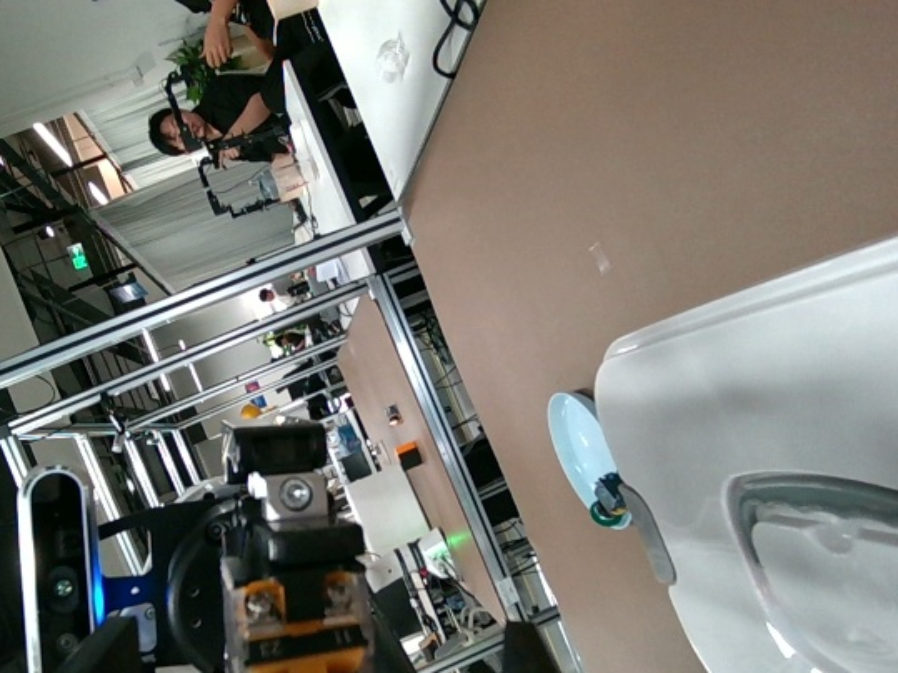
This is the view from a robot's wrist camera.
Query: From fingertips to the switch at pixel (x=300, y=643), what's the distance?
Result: 0.8 cm
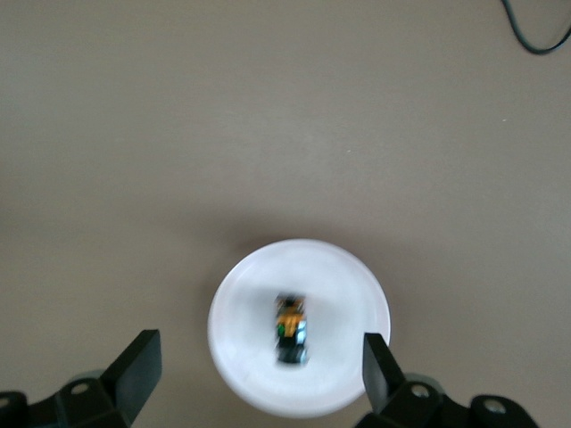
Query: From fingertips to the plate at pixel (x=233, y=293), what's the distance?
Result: 20.0 cm
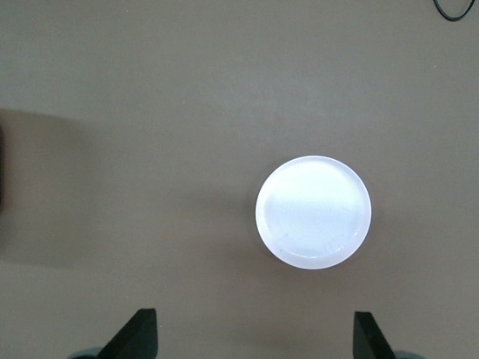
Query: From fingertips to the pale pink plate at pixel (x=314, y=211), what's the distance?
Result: 38.9 cm
